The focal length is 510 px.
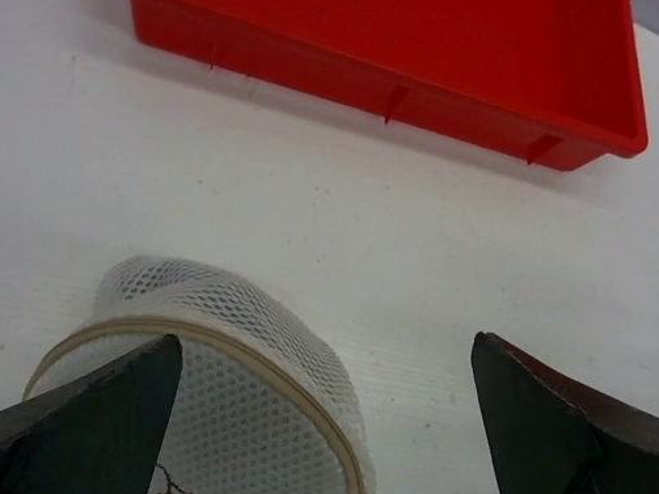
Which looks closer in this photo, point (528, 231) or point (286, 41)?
point (286, 41)

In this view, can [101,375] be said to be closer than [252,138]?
Yes

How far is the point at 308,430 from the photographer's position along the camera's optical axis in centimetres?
19.8

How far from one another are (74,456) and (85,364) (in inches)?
4.75

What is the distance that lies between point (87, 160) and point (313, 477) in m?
0.262

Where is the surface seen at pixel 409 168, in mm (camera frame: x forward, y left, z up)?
(428, -67, 66)

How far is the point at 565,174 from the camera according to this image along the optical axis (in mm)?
482

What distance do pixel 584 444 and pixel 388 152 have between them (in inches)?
14.39

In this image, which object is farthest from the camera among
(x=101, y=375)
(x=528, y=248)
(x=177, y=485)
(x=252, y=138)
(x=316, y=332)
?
(x=528, y=248)

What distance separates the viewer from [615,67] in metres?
0.457

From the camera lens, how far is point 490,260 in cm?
42.4

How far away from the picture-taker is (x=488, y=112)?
1.263ft

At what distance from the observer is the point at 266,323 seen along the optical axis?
0.224m

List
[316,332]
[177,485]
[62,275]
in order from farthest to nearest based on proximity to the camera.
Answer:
[316,332] > [62,275] > [177,485]

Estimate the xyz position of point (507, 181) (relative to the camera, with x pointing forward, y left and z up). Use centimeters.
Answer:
(45.7, -16.2, 5.9)

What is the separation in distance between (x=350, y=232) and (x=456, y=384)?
0.141 meters

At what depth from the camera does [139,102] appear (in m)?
0.375

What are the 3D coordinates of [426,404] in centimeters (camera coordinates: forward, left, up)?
(36.7, -7.1, -11.5)

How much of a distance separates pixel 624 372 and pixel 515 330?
0.383ft

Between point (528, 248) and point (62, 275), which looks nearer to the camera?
point (62, 275)

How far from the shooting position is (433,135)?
0.446m

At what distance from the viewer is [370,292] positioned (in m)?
0.381

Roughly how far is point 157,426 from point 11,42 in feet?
1.123
